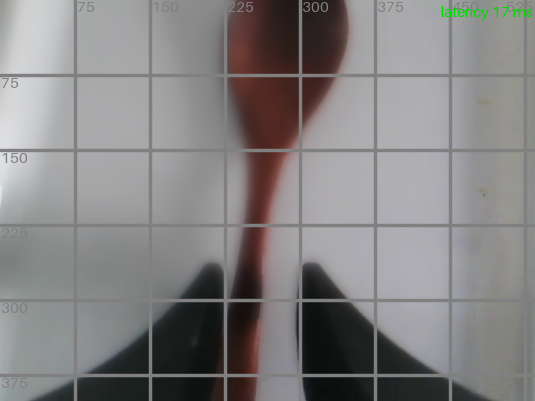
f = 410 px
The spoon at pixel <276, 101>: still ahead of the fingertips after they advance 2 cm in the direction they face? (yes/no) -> Yes
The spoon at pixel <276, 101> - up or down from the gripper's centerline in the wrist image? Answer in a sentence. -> That's a move up.
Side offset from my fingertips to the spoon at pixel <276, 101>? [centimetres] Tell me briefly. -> Probably 0.4 cm right.
